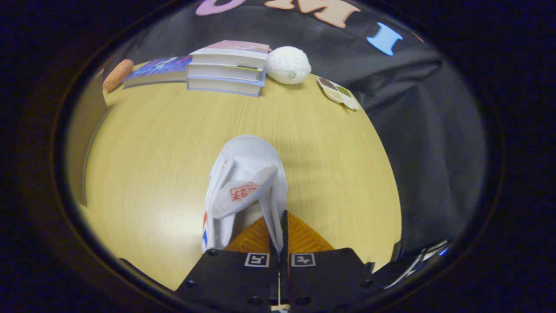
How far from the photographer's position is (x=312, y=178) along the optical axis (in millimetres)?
227

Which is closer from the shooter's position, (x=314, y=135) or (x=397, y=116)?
(x=314, y=135)

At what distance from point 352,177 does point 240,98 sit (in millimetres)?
294

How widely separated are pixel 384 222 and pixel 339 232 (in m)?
0.176

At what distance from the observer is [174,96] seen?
7.75 inches

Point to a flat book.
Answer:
(158, 69)

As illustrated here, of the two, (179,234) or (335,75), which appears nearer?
(179,234)

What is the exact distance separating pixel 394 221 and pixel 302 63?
21.57 inches

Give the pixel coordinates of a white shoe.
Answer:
[245,174]

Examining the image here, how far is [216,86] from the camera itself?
0.760 ft

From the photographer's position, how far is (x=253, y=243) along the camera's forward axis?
89 mm

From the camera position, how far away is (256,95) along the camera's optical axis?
272mm

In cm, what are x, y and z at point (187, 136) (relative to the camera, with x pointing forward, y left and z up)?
(17.5, 13.8, 4.3)

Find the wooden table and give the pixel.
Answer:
[152,143]

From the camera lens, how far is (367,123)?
0.450m

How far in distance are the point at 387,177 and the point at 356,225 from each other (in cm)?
23.7

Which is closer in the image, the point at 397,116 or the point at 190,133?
the point at 190,133

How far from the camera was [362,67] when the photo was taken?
44.9 centimetres

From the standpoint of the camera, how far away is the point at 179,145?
0.537ft

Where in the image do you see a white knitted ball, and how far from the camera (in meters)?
(287, 65), 0.263 meters

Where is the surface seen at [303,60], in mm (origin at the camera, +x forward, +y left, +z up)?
(263, -54, 287)
